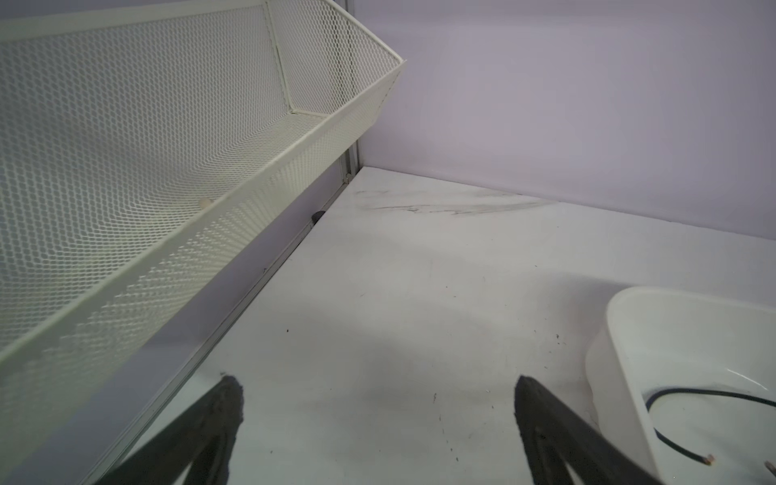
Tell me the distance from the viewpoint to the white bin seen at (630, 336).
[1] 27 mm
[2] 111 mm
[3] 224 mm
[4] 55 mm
3
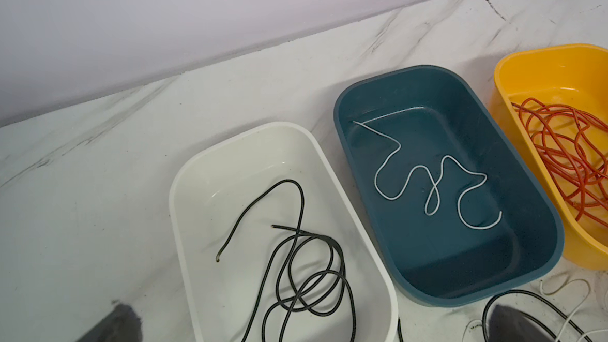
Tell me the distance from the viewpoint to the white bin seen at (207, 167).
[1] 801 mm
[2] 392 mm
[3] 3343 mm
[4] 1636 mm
2
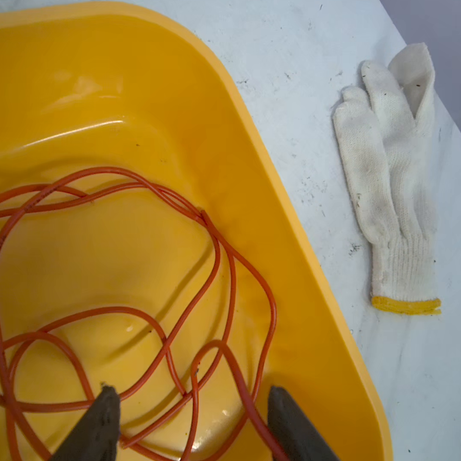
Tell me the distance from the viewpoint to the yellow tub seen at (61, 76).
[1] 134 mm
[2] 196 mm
1
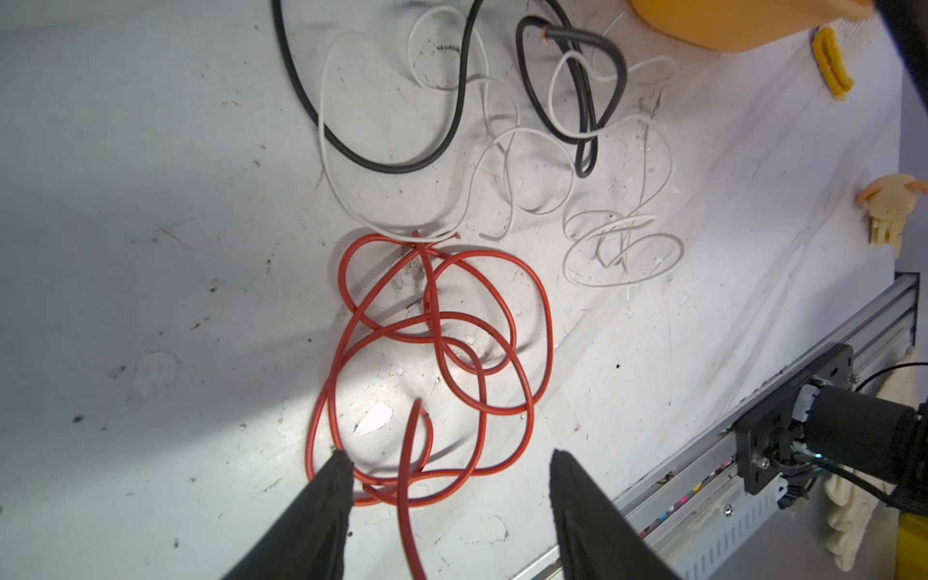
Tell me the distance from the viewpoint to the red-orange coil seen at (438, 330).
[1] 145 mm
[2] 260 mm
1
